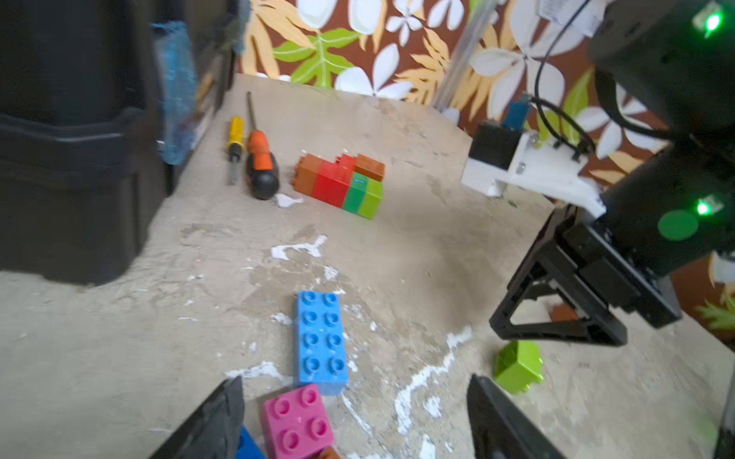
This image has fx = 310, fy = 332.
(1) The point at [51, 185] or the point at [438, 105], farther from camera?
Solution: the point at [438, 105]
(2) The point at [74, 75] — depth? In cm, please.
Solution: 12 centimetres
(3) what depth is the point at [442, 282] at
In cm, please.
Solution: 33 centimetres
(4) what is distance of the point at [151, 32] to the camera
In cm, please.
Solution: 15 centimetres
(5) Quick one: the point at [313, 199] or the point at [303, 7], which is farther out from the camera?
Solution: the point at [303, 7]
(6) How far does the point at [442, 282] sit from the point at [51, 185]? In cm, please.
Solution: 30 centimetres
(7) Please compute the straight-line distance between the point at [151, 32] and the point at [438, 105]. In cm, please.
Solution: 83 centimetres
